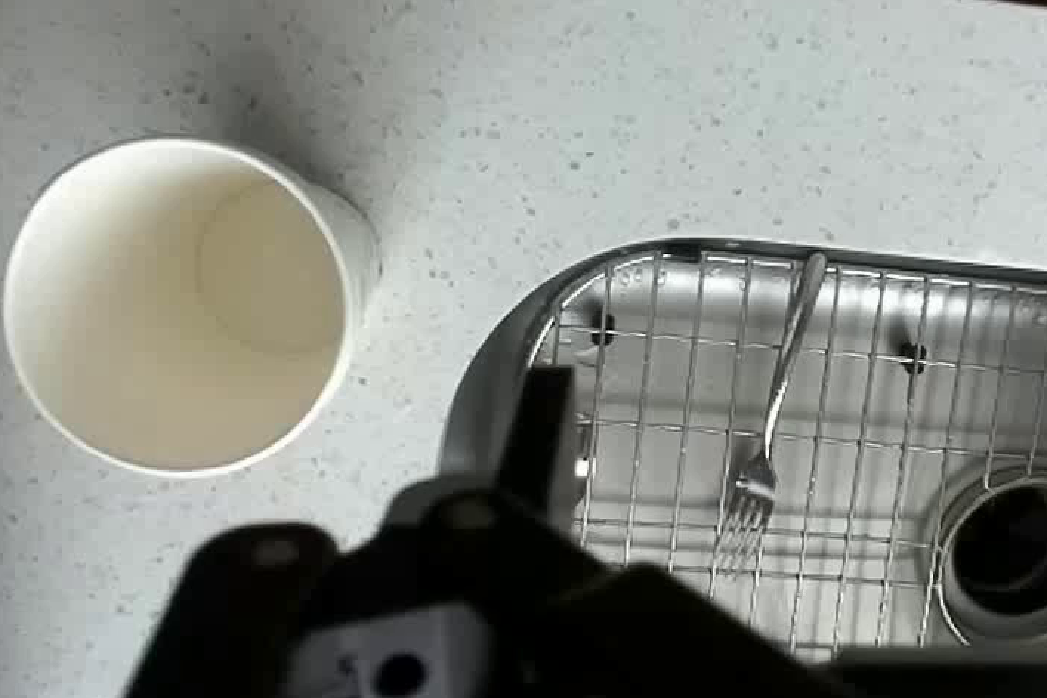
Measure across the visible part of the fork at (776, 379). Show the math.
Actual span ≈ 18.4 cm
Edge pixels: (736, 564), (799, 275)
Span in pixels = √((799 - 736)² + (564 - 275)²) = 296 px
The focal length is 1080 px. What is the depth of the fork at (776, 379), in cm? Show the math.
Depth = focal length · actual span / span in pixels = 1080 · 18.4 / 296 = 67.1 cm
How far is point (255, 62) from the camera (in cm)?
38.9
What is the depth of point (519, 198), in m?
0.403
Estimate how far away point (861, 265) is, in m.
0.623
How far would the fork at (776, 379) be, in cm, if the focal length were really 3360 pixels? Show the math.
Depth = focal length · actual span / span in pixels = 3360 · 18.4 / 296 = 208.9 cm
